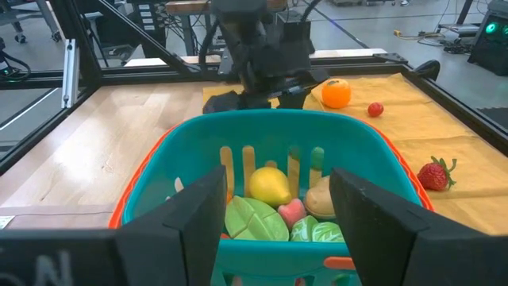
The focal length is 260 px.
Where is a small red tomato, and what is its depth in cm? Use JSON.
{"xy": [375, 110], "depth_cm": 44.1}
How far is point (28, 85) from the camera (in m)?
0.581
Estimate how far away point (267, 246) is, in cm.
14.7
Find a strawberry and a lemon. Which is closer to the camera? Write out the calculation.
Strawberry: pixel (434, 174), depth: about 30.5 cm
Lemon: pixel (270, 184), depth: about 27.7 cm
Compare the depths: 27.7 < 30.5
Answer: lemon
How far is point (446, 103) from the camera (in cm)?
46.3
